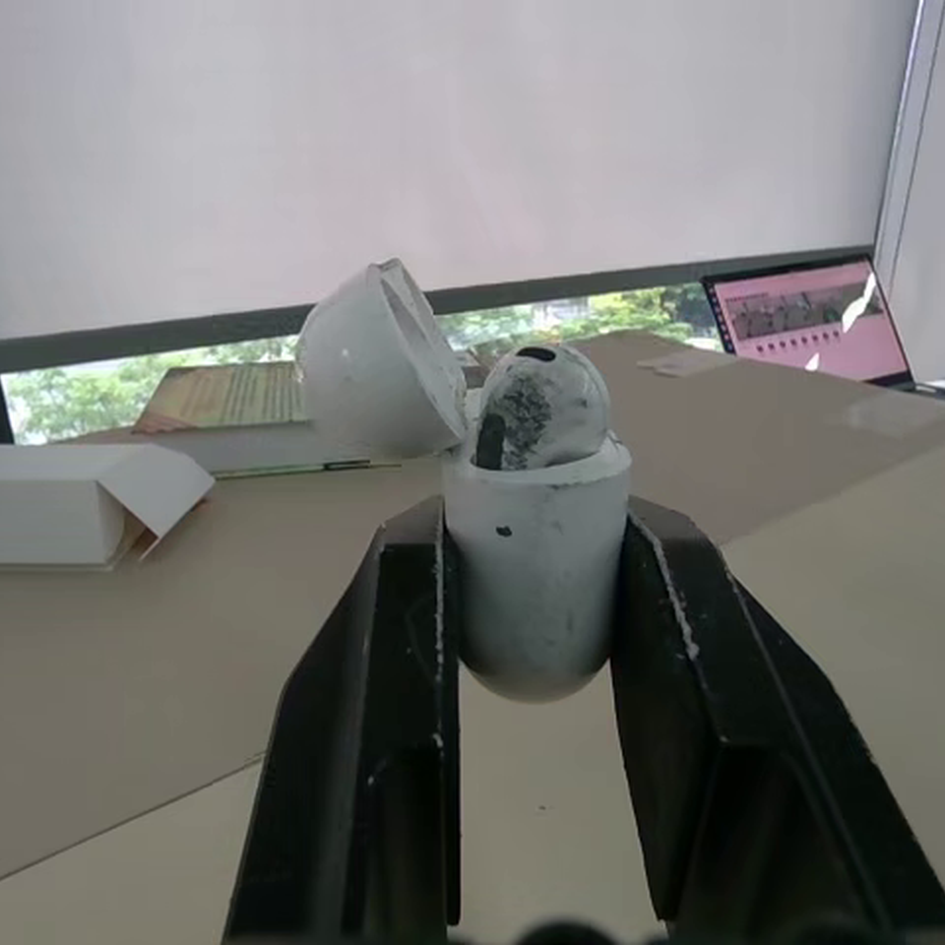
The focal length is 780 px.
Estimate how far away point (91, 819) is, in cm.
22.2
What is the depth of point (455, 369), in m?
0.083
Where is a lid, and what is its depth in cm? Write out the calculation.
Position in the image: (382, 378)
Opposite edges: (335, 291), (417, 455)
Apparent span = sqrt((417 - 335)^2 + (455 - 291)^2) = 183 px
Real span ≈ 1.8 cm
Depth = focal length * real span / apparent span = 780 * 1.8 / 183 = 7.7 cm
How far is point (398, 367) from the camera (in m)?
0.074
